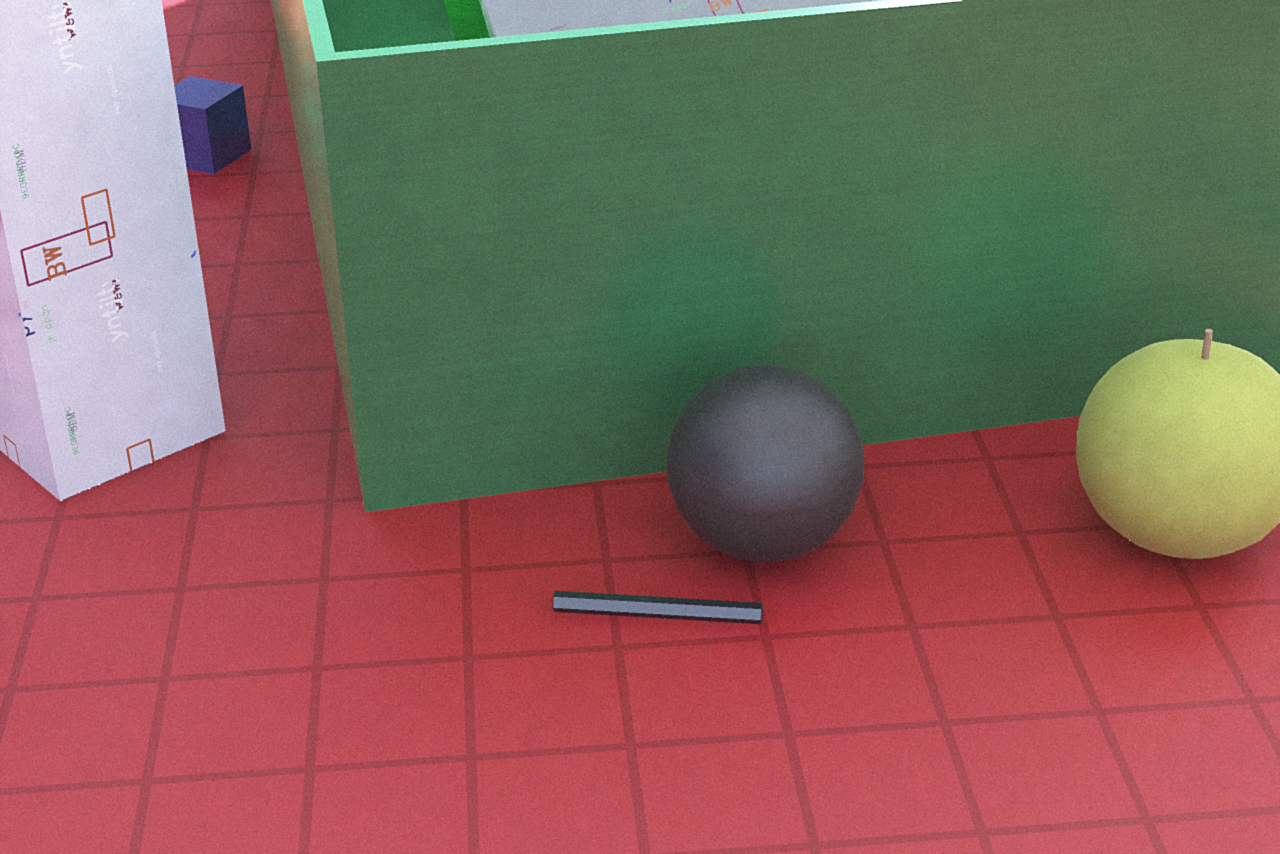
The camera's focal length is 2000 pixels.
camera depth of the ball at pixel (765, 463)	641 mm.
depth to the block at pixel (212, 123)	951 mm.
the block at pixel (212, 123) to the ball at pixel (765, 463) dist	424 mm.
